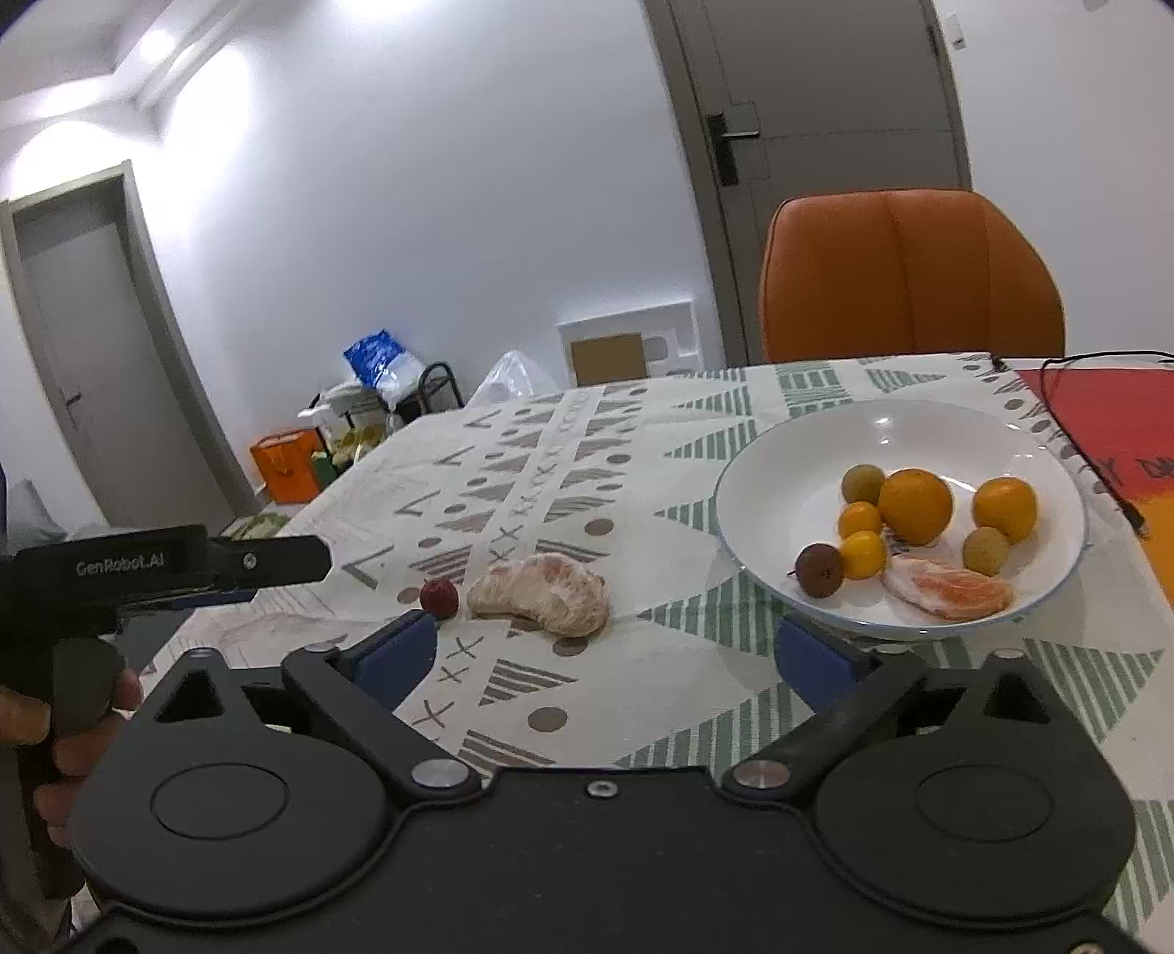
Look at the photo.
<question>Towing the small red fruit seen at <439, 596> and the orange chair seen at <910, 279> away from the lens together, is the small red fruit seen at <439, 596> the trailing one? Answer in JSON.</question>
<answer>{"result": "yes"}</answer>
<question>For a viewer looking at a mirror reflection of this photo, which item sits on the right-hand side, the small red fruit seen at <439, 596> or the orange chair seen at <910, 279>? Answer in JSON.</question>
<answer>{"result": "the small red fruit"}</answer>
<question>Setting something down next to the peeled pomelo segment seen at <541, 593> but not between the orange chair seen at <910, 279> and the peeled pomelo segment seen at <541, 593>, which side of the peeled pomelo segment seen at <541, 593> should it go, left or right? Answer in JSON.</question>
<answer>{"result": "left"}</answer>
<question>Is the white bowl seen at <764, 470> closest to the left or right edge of the photo? Answer in JSON.</question>
<answer>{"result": "right"}</answer>
<question>If the gripper ignored the item closer to the image's bottom edge, which of the orange chair seen at <910, 279> or the peeled pomelo segment seen at <541, 593> would it pick? Answer in JSON.</question>
<answer>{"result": "the orange chair"}</answer>
<question>Suppose the gripper picks items starting from the bottom of the frame and working up. Which of the peeled pomelo segment seen at <541, 593> or the orange chair seen at <910, 279> does it pick second? Answer in JSON.</question>
<answer>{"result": "the orange chair"}</answer>
